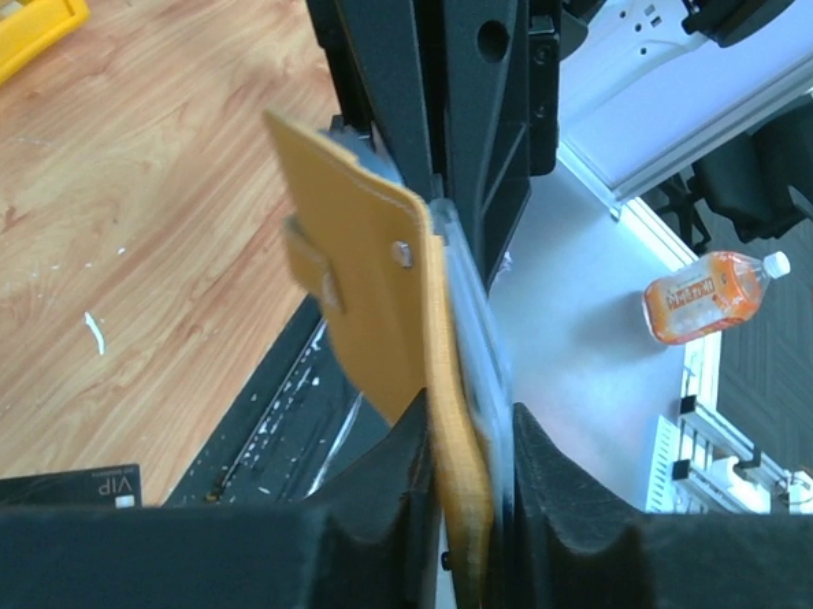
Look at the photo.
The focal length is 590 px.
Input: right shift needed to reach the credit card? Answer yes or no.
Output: No.
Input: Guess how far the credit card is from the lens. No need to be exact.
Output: Approx. 404 mm.
